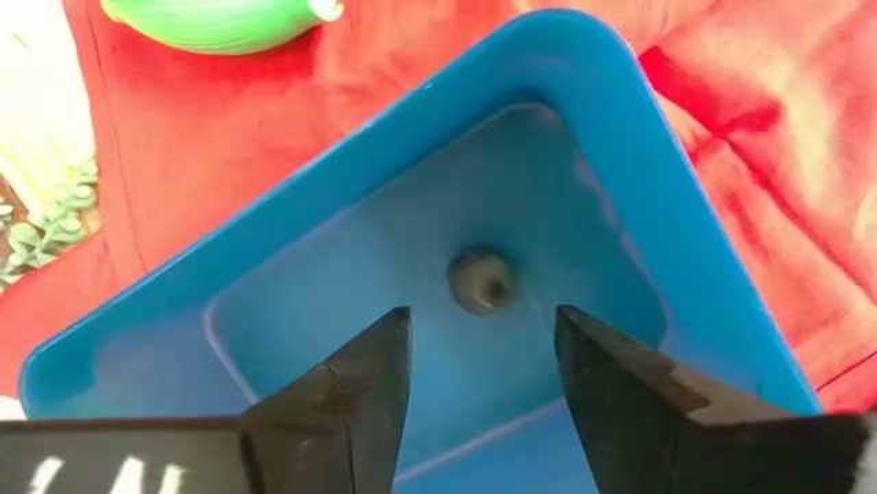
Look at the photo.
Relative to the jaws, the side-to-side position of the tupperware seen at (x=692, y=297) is 6.4 centimetres to the right.
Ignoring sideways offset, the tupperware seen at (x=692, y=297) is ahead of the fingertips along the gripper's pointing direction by 2.5 centimetres.
